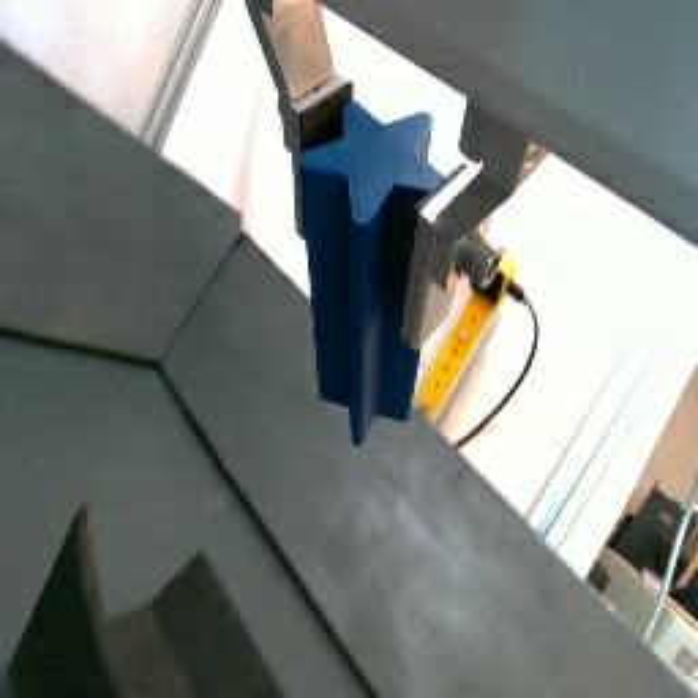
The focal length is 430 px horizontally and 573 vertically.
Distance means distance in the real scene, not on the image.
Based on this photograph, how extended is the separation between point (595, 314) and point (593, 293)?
0.070 ft

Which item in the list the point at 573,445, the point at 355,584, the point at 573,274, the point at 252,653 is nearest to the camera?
the point at 252,653

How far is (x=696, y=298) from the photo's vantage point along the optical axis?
1.604ft

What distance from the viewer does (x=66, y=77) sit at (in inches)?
32.92

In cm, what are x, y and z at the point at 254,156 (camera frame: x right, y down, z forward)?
(-16.3, -27.9, 80.9)

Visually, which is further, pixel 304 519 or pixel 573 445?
pixel 573 445

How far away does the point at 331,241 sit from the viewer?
0.130 meters

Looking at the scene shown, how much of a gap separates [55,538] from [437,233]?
29.2 cm

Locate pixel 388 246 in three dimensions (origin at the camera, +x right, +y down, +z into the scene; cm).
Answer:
(1.4, -2.3, 12.6)

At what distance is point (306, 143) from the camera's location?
0.134 meters

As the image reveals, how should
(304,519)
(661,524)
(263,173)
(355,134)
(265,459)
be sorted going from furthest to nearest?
(661,524)
(263,173)
(265,459)
(304,519)
(355,134)

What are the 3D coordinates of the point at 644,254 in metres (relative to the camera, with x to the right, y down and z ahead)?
(0.370, -0.089, 0.514)

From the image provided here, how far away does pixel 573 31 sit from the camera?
0.214ft

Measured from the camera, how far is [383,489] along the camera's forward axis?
445 millimetres

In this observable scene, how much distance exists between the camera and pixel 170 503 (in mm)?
370

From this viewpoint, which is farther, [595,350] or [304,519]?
[595,350]

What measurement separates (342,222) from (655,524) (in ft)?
12.476

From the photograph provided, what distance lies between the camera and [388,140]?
133 millimetres

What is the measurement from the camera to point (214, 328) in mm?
553

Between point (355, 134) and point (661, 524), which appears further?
point (661, 524)

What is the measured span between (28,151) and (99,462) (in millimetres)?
244

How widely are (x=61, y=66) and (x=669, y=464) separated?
4.101 meters

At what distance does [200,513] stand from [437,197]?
34.8cm
